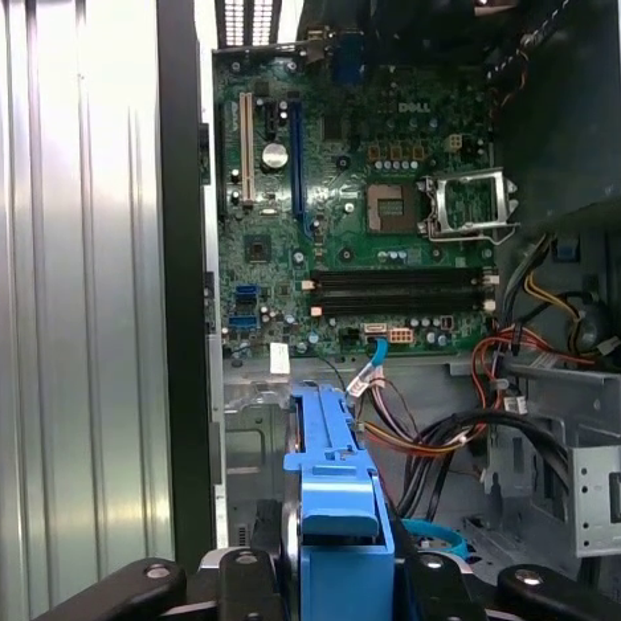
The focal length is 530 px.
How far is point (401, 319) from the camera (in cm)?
42.8
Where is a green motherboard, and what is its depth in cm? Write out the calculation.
Location: (330, 258)
Edge pixels: (353, 86), (356, 352)
Size in pixels = sqrt((356 - 353)^2 + (352 - 86)^2) = 266 px
Physical size: about 21.9 cm
Depth = focal length * physical size / size in pixels = 530 * 21.9 / 266 = 43.6 cm
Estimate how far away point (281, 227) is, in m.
0.422
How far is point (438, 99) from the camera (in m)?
0.434
